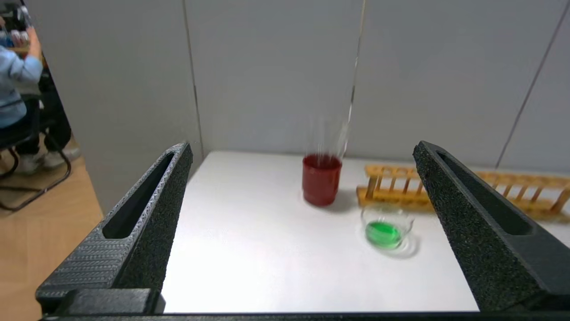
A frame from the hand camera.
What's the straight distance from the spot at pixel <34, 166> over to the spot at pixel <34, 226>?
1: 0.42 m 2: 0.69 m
2
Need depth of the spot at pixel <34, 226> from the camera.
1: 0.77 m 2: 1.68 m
2
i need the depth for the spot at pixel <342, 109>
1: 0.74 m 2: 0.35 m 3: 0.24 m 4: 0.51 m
1
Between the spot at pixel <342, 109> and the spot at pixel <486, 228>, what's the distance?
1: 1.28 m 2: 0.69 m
2
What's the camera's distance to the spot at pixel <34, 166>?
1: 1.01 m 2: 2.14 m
2
